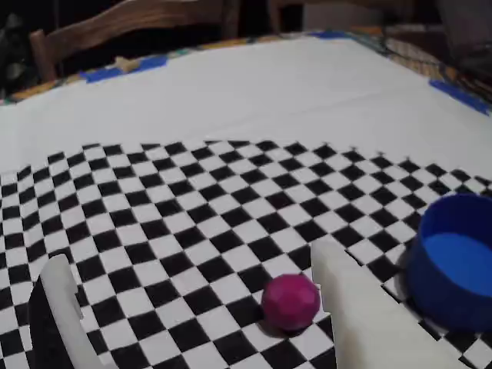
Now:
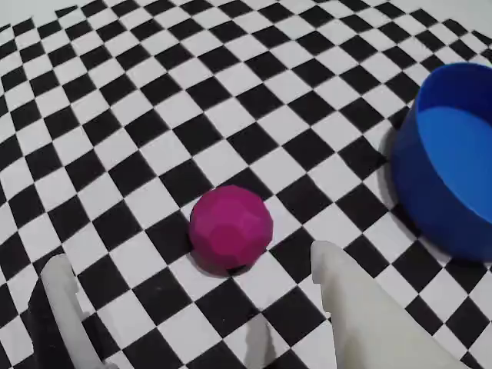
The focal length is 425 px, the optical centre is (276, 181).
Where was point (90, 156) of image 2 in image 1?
[180, 255]
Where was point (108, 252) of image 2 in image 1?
[195, 316]
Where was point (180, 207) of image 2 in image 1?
[252, 293]
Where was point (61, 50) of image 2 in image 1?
[151, 176]
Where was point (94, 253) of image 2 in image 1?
[183, 316]
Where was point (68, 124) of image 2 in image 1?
[161, 231]
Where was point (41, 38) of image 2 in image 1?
[131, 163]
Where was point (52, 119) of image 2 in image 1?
[147, 225]
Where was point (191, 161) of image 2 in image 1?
[260, 265]
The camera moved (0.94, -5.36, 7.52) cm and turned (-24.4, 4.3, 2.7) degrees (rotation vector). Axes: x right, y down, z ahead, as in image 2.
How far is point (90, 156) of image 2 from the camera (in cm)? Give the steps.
Match in image 1: (180, 255)
Lens distortion: too large to triangulate
Depth ~ 20.3 cm
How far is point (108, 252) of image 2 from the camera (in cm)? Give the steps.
Match in image 1: (195, 316)
Lens distortion: too large to triangulate
Depth ~ 17.7 cm
